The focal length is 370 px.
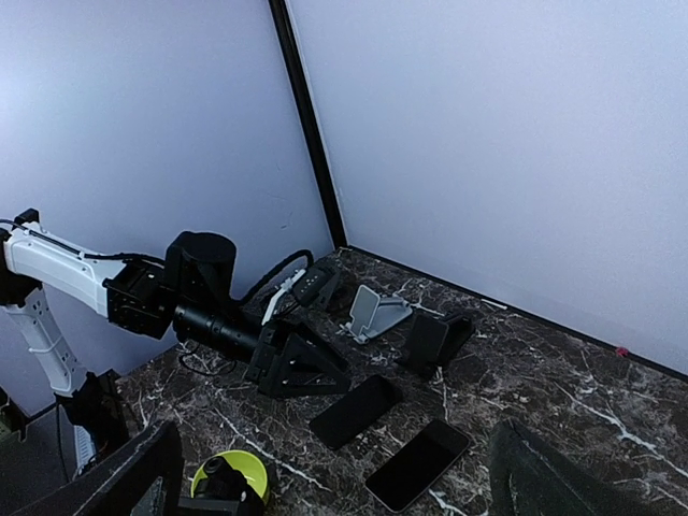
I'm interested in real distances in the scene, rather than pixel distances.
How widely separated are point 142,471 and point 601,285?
2.141ft

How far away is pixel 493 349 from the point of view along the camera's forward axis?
1.907 ft

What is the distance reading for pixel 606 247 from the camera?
46.9 centimetres

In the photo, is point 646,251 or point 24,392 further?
point 24,392

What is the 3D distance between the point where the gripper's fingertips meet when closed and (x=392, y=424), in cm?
46.9

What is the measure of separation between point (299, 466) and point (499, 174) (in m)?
0.569

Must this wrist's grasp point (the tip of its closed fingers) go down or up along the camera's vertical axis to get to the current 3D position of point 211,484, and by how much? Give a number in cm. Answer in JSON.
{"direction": "down", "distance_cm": 10.5}

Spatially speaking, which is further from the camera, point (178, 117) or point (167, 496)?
point (178, 117)

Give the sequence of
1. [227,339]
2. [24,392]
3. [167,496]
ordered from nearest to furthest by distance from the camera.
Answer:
[167,496] < [227,339] < [24,392]

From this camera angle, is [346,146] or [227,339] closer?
[227,339]

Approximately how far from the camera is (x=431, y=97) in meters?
0.615

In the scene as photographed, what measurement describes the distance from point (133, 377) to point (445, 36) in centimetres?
93.5

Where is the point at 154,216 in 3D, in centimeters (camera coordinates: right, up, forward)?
(-40.5, 9.6, 76.2)

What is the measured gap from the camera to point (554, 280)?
578 millimetres

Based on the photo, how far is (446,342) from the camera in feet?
1.855

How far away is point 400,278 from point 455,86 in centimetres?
44.4

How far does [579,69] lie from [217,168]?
2.486 feet

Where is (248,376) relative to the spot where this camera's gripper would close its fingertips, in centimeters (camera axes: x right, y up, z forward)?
(-8.6, -6.6, 25.8)

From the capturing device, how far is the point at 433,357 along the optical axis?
56.5 centimetres

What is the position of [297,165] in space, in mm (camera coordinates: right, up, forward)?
(-97, 251, 958)

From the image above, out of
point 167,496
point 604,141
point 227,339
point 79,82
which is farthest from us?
point 79,82

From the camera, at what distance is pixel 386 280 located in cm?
84.9

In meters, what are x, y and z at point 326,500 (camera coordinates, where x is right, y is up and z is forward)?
(-0.010, -0.322, 0.421)

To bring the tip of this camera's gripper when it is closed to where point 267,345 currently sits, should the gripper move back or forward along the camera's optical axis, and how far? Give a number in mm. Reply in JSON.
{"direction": "forward", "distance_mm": 256}

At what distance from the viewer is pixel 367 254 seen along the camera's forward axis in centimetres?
102.2

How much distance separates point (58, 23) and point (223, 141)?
19.07 inches

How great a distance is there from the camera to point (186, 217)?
810 mm
